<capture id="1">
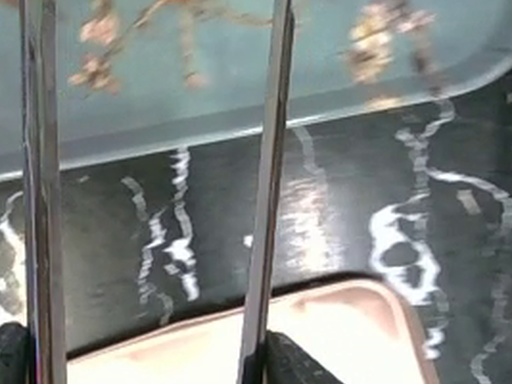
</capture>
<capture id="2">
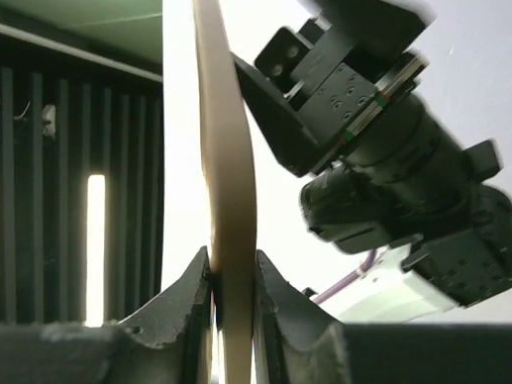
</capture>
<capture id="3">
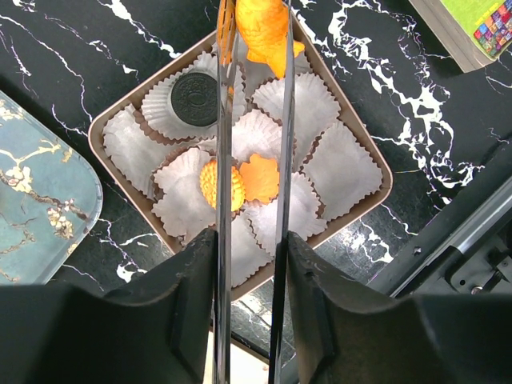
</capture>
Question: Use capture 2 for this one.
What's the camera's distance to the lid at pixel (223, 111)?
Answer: About 11.2 centimeters.

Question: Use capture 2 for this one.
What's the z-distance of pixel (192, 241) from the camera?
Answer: I'd say 100.7 centimeters.

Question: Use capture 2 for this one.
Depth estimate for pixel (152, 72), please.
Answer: Roughly 262.9 centimeters from the viewpoint.

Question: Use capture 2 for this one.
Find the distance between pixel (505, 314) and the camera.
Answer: About 73.1 centimeters from the camera.

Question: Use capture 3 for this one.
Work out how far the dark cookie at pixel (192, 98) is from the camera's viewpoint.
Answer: I'd estimate 26.9 centimeters.

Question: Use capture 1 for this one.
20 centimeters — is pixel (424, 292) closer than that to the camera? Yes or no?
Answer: No

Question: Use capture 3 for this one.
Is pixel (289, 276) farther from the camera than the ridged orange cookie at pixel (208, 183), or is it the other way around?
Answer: The ridged orange cookie at pixel (208, 183) is the more distant one.

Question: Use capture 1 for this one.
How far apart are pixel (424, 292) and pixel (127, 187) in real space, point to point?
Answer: I get 13.3 centimeters.

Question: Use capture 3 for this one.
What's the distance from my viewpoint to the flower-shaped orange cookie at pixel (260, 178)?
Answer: Close to 27.9 centimeters.

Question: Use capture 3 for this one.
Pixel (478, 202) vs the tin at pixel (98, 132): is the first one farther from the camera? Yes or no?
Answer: Yes

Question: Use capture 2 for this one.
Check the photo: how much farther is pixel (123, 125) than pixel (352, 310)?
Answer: Pixel (123, 125) is farther by 224.7 centimeters.

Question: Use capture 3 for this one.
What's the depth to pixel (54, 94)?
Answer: Roughly 27.8 centimeters from the viewpoint.

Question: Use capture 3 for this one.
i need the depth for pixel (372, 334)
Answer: 4.7 centimeters or so.

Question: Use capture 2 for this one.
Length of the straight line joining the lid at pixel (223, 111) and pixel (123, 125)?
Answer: Best guess: 268.8 centimeters.

